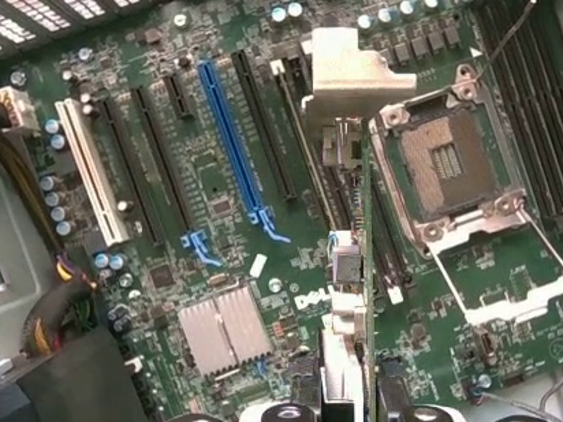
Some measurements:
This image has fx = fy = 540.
Depth to the point at [302, 238], please. Answer: 12.6 inches
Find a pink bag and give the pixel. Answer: no pink bag in this image
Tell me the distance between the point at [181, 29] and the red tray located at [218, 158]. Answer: not visible
The heatsink located at [220, 327] is how far from the point at [47, 134]? Answer: 6.0 inches
I want to know how far the point at [141, 316] is from the camera. Answer: 12.8 inches
